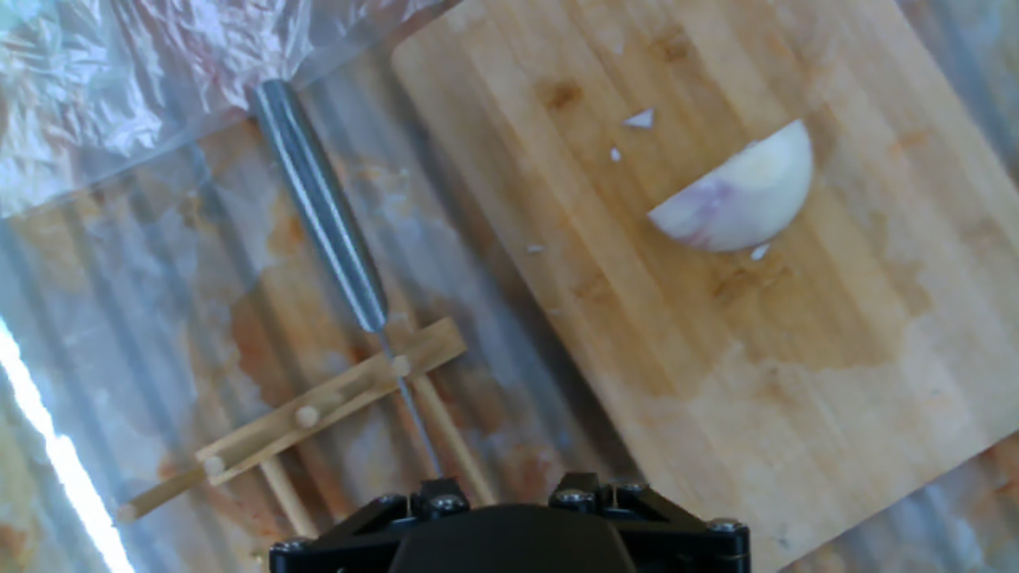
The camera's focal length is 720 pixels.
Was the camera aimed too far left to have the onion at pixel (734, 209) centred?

yes

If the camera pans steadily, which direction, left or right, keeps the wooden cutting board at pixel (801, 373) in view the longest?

right

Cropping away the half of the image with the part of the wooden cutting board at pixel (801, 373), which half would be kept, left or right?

left

